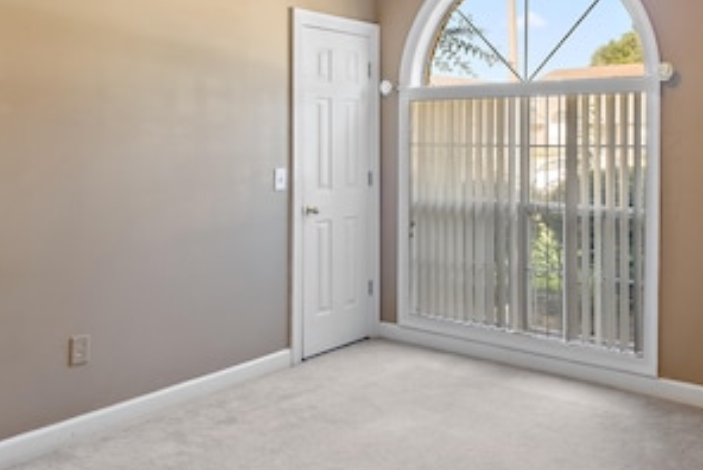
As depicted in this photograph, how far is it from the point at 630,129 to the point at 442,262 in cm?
145

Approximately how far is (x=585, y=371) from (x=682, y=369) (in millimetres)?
530

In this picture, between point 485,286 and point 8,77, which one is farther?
point 485,286

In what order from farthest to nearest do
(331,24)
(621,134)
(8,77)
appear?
(331,24)
(621,134)
(8,77)

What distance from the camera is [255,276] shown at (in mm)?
4163

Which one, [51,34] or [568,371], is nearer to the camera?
[51,34]

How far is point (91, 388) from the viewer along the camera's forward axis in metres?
3.52

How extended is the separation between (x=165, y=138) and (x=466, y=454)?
1.98 metres

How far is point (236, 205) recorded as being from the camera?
4023mm

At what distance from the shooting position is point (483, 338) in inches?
176

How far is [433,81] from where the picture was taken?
4.65 metres

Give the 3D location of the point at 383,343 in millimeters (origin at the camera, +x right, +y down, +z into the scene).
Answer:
(220, 655, 4819)

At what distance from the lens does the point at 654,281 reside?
12.0ft

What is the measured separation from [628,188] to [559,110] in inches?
22.8

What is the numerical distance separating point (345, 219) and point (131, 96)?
1.61 meters

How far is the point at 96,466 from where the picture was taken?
3.19 m

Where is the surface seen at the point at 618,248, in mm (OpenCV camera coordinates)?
(1397, 66, 3824)

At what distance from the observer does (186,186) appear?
149 inches

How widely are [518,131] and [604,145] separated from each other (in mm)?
535

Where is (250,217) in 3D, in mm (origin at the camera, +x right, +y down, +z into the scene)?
(-520, -110, 4101)

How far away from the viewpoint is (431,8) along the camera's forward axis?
174 inches

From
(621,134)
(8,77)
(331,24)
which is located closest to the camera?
(8,77)
